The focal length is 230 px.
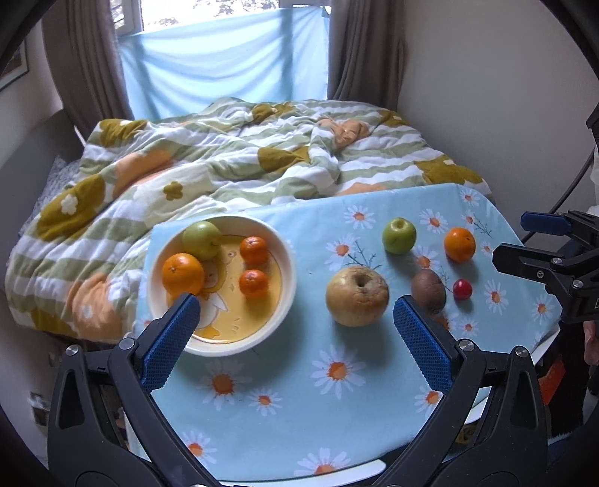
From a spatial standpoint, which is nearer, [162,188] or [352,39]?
[162,188]

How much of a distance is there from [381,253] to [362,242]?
0.034 metres

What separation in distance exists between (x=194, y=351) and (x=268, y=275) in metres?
0.137

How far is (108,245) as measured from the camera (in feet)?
1.724

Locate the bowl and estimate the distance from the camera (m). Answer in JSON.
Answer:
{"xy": [221, 284], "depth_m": 0.289}

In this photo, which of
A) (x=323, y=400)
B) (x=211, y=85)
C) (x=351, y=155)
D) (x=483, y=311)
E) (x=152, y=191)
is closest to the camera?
(x=323, y=400)

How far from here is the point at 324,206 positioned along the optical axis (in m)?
0.390

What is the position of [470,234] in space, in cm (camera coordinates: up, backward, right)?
(-0.9, -29.4, 27.6)

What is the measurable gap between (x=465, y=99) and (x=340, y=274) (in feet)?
3.443

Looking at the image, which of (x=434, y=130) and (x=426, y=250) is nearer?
(x=426, y=250)

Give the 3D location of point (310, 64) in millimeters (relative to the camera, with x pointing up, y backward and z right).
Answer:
(1066, -1226, 84)

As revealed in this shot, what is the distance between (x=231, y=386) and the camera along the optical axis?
211 mm

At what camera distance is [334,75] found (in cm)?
119.2

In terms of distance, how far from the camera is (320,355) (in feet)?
0.781

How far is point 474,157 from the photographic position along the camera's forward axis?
77.0 centimetres

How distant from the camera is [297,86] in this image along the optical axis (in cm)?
132.4

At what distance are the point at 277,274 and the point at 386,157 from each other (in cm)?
72.6

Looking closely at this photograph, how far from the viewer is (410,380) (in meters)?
0.208
